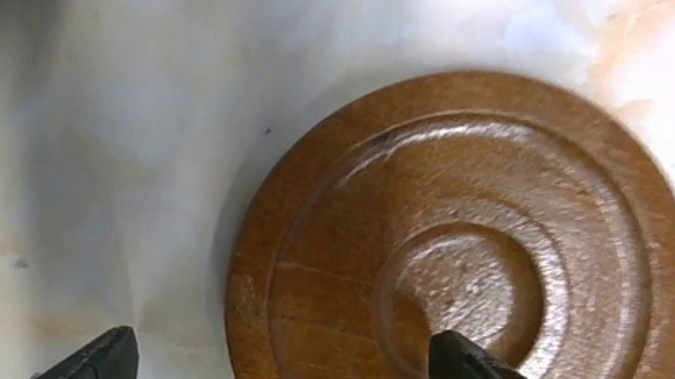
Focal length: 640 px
To be level with the larger dark brown coaster at <480, 205>, the gripper must still advance 2 cm.
Centering the tool tip on the larger dark brown coaster at <480, 205> calls for a sideways translation of 4 cm to the right.
